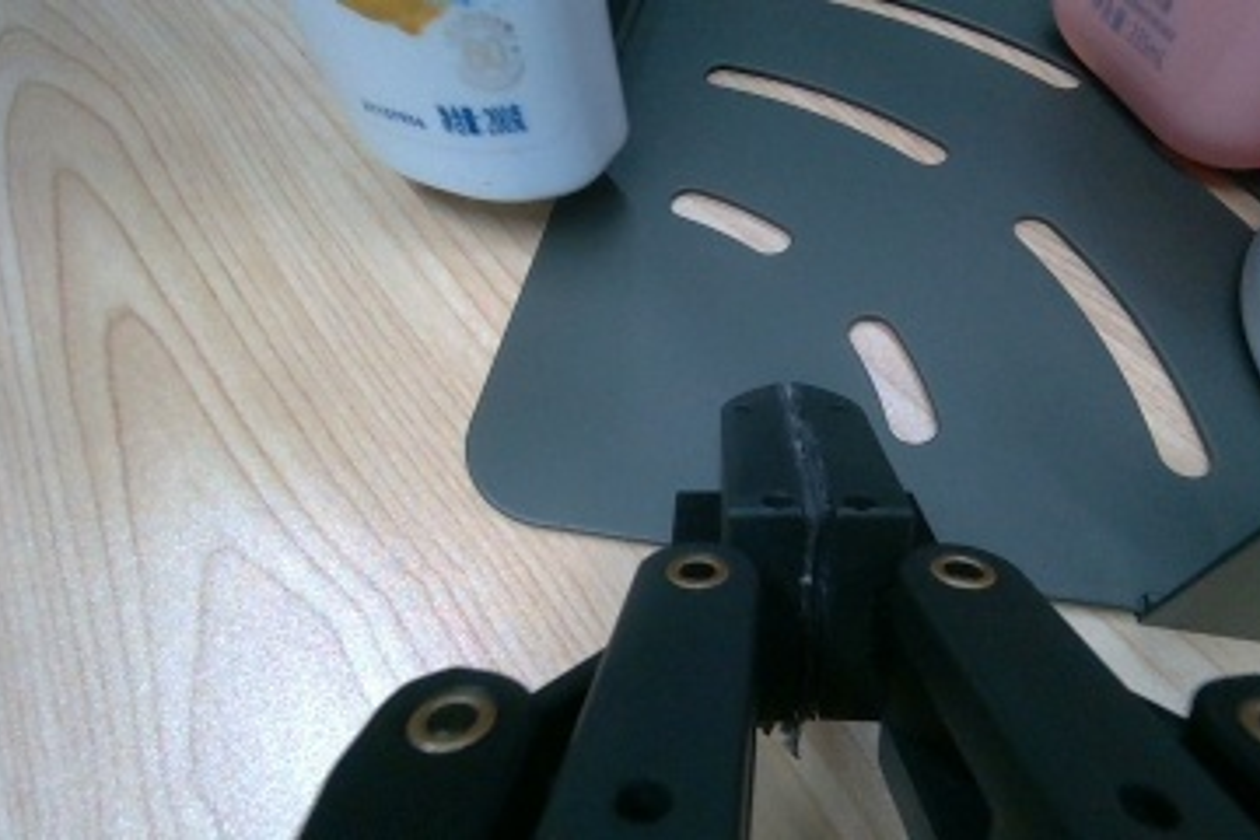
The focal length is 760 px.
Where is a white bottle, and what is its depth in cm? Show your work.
Pixel: (477, 89)
Endpoints: (341, 101), (624, 101)
Apparent size = 624 − 341 = 283 px
Actual size ≈ 4.6 cm
Depth = focal length × actual size ÷ apparent size = 760 × 4.6 ÷ 283 = 12.4 cm
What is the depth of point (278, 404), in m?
0.129
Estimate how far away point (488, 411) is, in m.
0.125
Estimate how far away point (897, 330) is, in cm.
13.0
